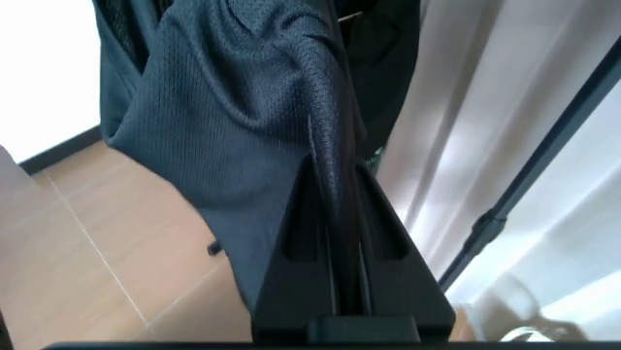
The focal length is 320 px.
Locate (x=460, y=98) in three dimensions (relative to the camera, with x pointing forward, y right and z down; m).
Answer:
(0.620, 0.305, -0.156)

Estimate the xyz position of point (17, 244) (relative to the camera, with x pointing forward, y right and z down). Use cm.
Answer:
(119.0, -111.7, 26.1)

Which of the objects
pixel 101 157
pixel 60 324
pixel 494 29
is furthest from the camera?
pixel 101 157

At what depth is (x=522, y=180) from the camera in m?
0.354

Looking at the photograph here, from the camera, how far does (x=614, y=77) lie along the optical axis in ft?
0.835

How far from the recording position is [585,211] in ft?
2.094

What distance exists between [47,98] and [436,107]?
155.8cm

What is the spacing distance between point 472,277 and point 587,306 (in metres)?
0.293

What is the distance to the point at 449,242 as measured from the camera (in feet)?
3.274

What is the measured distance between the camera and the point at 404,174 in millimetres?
910

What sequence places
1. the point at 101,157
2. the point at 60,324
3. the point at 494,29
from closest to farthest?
the point at 494,29, the point at 60,324, the point at 101,157

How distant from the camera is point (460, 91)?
0.612 m

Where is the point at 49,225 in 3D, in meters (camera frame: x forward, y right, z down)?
(1.249, -1.047, 0.195)

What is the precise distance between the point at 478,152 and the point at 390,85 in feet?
0.889

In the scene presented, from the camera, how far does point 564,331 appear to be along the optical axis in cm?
87.1

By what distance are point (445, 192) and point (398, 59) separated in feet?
1.414

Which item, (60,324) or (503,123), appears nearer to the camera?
(503,123)

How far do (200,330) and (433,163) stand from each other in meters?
0.893

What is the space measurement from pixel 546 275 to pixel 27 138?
1.976 metres

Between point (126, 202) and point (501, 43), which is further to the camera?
point (126, 202)

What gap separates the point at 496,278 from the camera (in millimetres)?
933

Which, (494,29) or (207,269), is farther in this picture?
(207,269)

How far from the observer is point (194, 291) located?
110.3 centimetres
